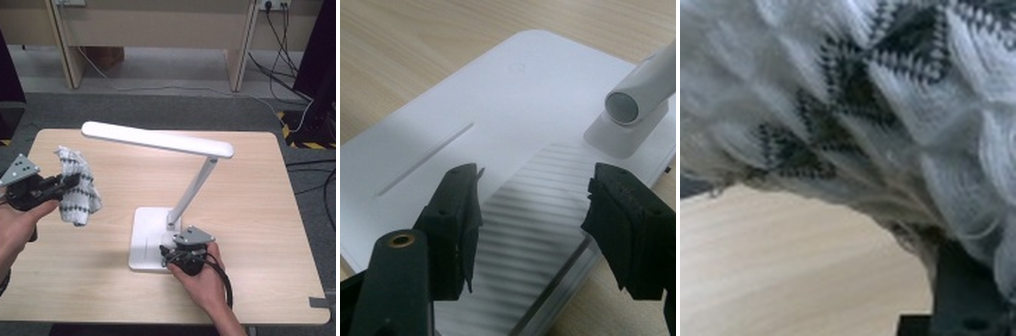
- range the cloth near (913,96) to point (913,209): 22 millimetres
- the cloth near (913,96) distance from viewpoint: 83 millimetres
- distance between point (794,310) and point (1011,331): 337 millimetres
- point (1014,105) depth: 78 millimetres
